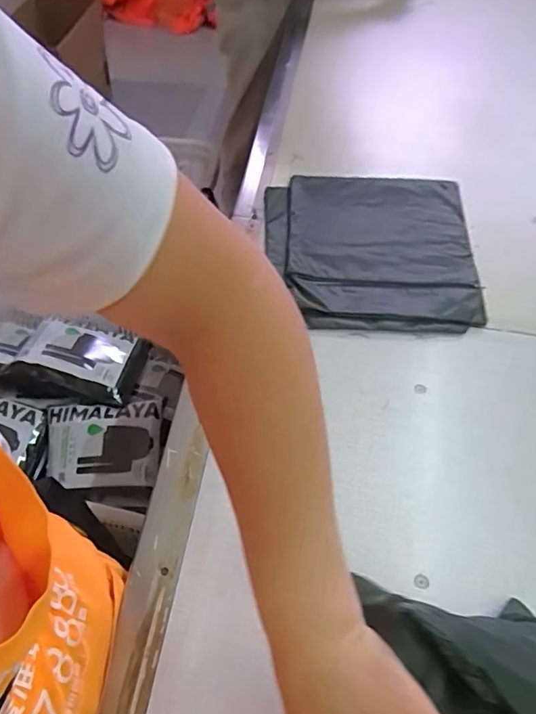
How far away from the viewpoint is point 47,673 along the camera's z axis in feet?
1.006

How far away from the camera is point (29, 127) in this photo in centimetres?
20.3

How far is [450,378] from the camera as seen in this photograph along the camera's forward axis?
66.5 cm

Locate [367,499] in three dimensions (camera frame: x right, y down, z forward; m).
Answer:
(0.105, 0.157, 0.555)

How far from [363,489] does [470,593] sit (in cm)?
14.3

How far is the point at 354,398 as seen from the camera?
64.3cm

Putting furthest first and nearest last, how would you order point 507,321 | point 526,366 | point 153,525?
point 507,321 > point 526,366 > point 153,525

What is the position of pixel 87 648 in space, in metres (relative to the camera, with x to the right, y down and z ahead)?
(-0.136, 0.221, 0.351)

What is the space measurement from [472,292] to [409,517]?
36.2 cm

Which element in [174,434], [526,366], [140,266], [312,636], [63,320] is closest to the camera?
[140,266]

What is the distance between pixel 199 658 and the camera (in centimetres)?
43.8

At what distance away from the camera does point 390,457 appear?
1.933 ft

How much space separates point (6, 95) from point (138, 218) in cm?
6.3

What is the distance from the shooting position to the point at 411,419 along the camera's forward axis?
62.9 centimetres

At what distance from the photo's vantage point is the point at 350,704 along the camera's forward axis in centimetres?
24.7

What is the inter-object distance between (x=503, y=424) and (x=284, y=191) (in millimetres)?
504

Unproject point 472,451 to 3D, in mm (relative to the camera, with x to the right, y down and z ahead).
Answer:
(225, 112, 596)

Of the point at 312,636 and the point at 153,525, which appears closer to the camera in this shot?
the point at 312,636

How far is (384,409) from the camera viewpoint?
2.082 feet

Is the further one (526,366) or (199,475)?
(526,366)

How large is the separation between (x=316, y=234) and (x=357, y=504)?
45.3 centimetres

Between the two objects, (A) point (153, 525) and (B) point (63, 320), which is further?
(B) point (63, 320)

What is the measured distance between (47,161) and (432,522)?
48.8 cm
